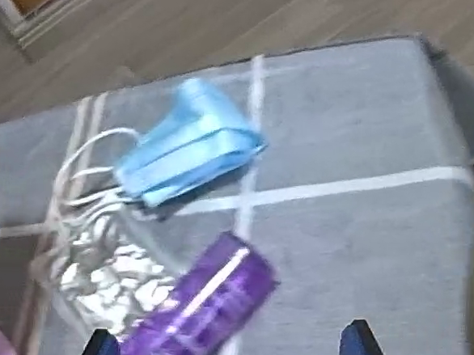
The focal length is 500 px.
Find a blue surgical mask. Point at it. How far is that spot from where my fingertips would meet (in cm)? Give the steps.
Where the fingertips would meet: at (237, 352), depth ≈ 12.9 cm
Blue surgical mask: at (202, 137), depth ≈ 25.3 cm
Ahead = object depth - fingertip depth = 25.3 - 12.9 = 12.4 cm
Right of the fingertips ≈ -1.7 cm
Down from the fingertips ≈ -7.6 cm
Straight-line distance = √(ahead² + right² + down²) = √(12.4² + (-1.7)² + (-7.6)²) = 14.6 cm
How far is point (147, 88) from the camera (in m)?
0.336
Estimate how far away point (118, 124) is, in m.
0.327
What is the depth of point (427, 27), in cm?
61.7
